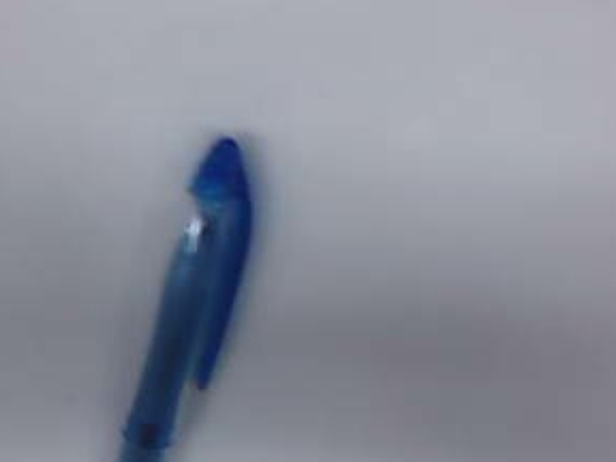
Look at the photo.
Q1. Range to the spot at (202, 13)? A rough figure will do. Answer in a sentence.
A1. It's about 0.20 m away.

Q2. Guess how far the spot at (204, 24) is from the lens. A rough figure will do. Answer in a sentence.
A2. I'd say 0.20 m.

Q3. i need the depth for the spot at (56, 430)
A rough figure will do. Tell me briefly.
A3. Somewhere near 0.22 m.

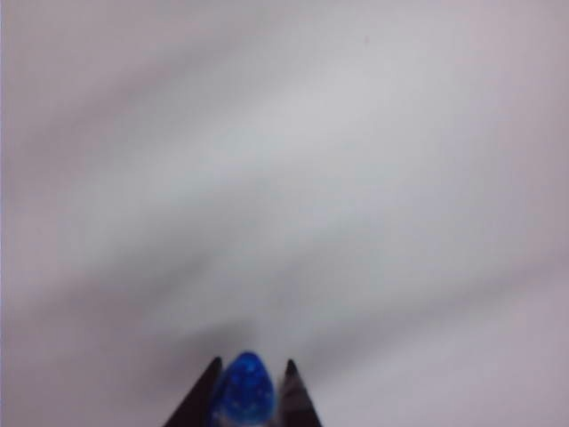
Q4. Range to the spot at (361, 209)? A rough figure will do. Answer in a sentence.
A4. It's about 0.12 m away.

Q5. Guess how far the spot at (513, 44) is from the lens. A rough figure will do. Answer in a sentence.
A5. I'd say 0.11 m.

Q6. i need the depth for the spot at (20, 146)
A rough figure will do. Tell me briefly.
A6. Somewhere near 0.10 m.

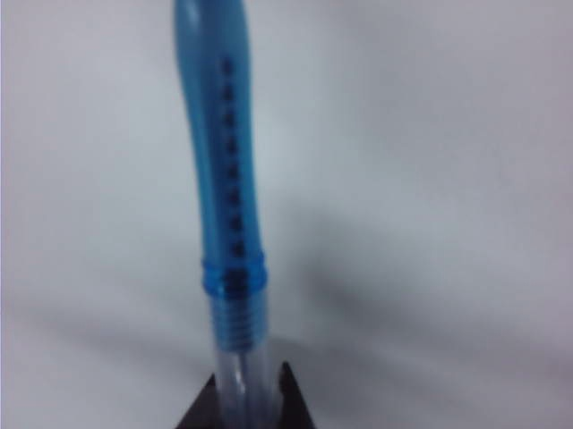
Q7. Range to the spot at (488, 381)? A rough figure will do. Answer in a sentence.
A7. It's about 0.12 m away.

Q8. Guess how far the spot at (162, 340) is from the lens. A rough figure will do. Answer in a sentence.
A8. I'd say 0.13 m.

Q9. i need the depth for the spot at (180, 156)
A rough figure will do. Tell me briefly.
A9. Somewhere near 0.11 m.

